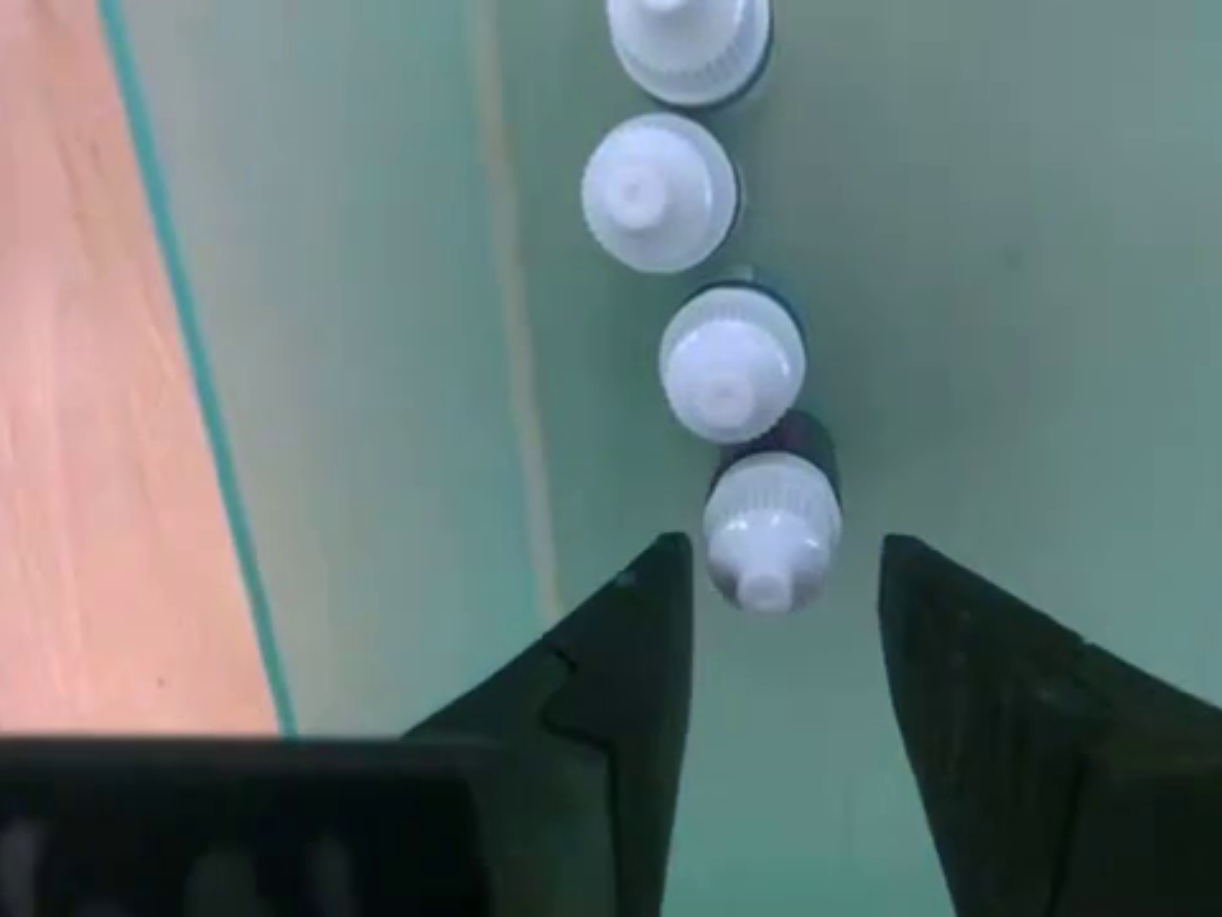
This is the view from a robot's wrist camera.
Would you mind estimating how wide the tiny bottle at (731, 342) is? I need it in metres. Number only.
0.017

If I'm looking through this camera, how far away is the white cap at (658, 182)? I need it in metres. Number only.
0.084

